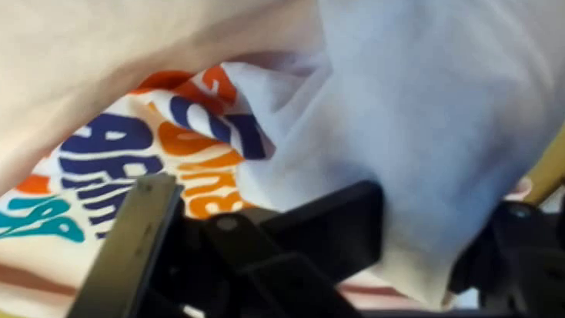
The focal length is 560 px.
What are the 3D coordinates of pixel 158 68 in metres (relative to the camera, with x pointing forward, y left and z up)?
(0.273, 0.061, 0.044)

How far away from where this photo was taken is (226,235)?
0.115 m

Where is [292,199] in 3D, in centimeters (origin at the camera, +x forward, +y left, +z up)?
(16.2, -0.3, -1.1)

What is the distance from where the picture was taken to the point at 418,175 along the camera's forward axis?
0.453 feet

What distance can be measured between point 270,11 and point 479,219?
157mm

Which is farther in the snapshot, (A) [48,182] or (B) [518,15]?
(A) [48,182]

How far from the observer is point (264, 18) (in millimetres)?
258

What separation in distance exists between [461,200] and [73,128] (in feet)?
0.715

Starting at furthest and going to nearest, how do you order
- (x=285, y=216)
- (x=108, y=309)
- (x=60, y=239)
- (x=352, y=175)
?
(x=60, y=239) → (x=352, y=175) → (x=285, y=216) → (x=108, y=309)

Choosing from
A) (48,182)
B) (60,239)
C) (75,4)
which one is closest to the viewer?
(75,4)

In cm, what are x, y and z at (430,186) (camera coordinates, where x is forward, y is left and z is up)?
(13.6, -3.5, -0.6)

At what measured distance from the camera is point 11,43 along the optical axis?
252mm

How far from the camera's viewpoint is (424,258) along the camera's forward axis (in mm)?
132

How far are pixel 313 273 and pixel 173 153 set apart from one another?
0.649 feet

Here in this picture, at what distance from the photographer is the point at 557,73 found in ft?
0.465

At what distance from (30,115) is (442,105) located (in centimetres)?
22.0

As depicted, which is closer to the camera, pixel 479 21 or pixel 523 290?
pixel 523 290

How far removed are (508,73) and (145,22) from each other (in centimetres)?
17.3

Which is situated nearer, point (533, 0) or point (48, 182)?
point (533, 0)

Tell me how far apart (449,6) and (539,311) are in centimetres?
8.1

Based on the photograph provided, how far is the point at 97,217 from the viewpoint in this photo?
32.7 cm

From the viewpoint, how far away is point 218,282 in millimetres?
101

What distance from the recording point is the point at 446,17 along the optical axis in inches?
5.52
